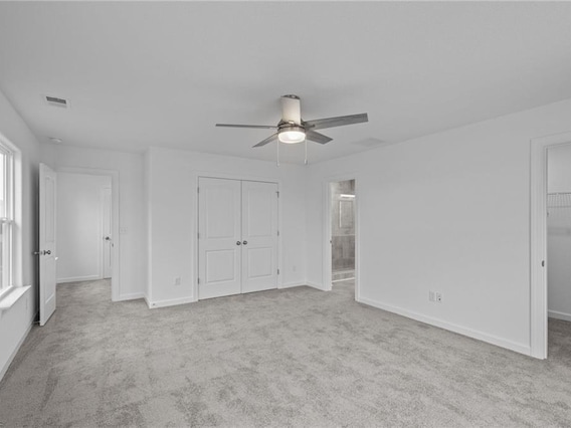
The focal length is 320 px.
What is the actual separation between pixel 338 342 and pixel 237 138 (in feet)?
9.03

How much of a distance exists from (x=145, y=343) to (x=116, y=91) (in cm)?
248

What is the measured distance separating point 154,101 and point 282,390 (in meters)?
2.68

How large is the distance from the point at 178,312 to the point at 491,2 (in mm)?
4514

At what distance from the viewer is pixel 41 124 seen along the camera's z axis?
11.9ft

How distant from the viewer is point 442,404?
224cm

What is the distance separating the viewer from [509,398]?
231 cm

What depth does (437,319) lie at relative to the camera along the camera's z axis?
3.90 m

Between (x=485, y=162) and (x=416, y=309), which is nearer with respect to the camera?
(x=485, y=162)

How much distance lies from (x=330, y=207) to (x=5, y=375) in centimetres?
464

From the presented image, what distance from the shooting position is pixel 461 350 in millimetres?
3172

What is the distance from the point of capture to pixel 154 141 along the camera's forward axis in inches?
172

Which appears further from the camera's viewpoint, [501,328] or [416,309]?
[416,309]

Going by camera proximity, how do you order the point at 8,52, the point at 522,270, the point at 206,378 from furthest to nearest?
the point at 522,270, the point at 206,378, the point at 8,52

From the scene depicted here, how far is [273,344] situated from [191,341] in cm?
89

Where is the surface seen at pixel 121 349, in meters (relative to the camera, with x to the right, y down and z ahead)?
(-1.65, 1.36, 3.23)

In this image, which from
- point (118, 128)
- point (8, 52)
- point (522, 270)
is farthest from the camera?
point (118, 128)

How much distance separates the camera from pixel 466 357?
3.00 metres

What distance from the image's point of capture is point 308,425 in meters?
2.02

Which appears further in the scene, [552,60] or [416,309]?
[416,309]

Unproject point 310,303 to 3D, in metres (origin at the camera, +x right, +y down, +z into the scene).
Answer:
(0.38, 1.38, 4.90)

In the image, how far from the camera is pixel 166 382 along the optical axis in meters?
2.57

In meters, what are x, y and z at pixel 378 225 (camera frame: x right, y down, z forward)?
(1.38, 0.17, 4.73)
